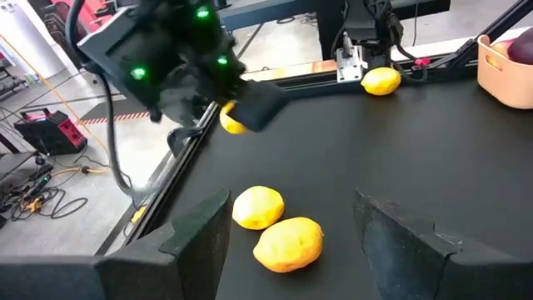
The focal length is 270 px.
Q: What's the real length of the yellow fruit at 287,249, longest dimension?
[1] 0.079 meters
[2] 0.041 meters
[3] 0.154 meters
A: [1] 0.079 meters
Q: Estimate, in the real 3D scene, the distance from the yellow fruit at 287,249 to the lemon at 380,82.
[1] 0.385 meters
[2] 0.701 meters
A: [1] 0.385 meters
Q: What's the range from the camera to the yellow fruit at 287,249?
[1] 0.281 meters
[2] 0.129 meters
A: [1] 0.281 meters
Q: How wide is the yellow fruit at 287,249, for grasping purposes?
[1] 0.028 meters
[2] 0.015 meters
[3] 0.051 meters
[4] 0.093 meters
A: [3] 0.051 meters
